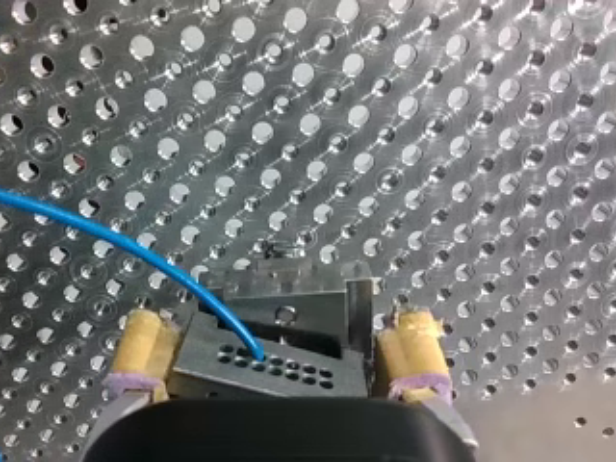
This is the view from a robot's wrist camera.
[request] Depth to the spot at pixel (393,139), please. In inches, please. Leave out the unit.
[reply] 9.6
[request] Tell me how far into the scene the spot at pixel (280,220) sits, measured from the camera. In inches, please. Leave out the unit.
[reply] 10.0
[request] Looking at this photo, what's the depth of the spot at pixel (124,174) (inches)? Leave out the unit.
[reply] 9.5
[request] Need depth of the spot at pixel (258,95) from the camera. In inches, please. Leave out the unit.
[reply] 9.2
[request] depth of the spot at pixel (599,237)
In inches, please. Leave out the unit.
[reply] 10.6
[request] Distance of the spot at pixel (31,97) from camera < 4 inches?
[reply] no
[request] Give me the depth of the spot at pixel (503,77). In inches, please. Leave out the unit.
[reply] 9.4
